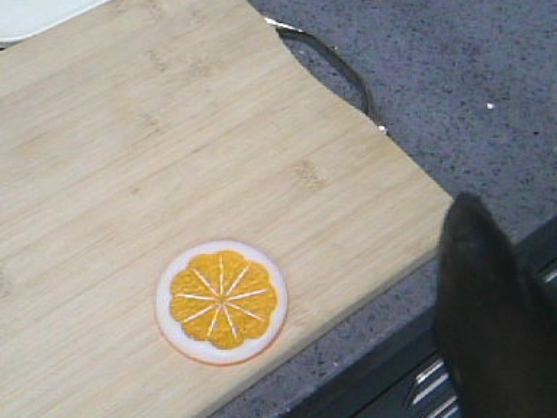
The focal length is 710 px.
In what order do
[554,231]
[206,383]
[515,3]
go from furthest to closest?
[515,3] → [554,231] → [206,383]

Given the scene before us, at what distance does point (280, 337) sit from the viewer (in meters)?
0.317

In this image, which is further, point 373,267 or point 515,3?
point 515,3

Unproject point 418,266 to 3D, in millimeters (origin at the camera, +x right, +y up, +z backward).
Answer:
(64, -26, -343)

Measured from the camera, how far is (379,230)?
1.127ft

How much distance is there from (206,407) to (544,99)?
245mm

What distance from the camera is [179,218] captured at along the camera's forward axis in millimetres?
345

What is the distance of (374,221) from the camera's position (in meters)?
0.346

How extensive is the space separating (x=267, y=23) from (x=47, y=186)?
0.522 ft

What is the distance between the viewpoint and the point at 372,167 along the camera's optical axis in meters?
0.360

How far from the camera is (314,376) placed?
1.050ft

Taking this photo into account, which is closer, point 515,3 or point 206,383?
point 206,383

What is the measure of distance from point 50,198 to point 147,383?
107mm

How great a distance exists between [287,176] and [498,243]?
26.3 centimetres

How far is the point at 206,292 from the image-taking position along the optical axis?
323 mm

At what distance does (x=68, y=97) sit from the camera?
384 mm

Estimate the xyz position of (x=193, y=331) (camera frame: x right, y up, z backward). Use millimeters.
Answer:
(-37, -52, -314)

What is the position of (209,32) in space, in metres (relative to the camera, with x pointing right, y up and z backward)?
(-0.040, 0.103, -0.409)

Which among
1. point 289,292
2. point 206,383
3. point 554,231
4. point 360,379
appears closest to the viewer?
point 206,383

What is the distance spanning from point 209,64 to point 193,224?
4.06 inches

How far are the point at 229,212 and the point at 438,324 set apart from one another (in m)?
0.242

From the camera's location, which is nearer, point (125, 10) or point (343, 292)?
point (343, 292)

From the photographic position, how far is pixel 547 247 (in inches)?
15.58
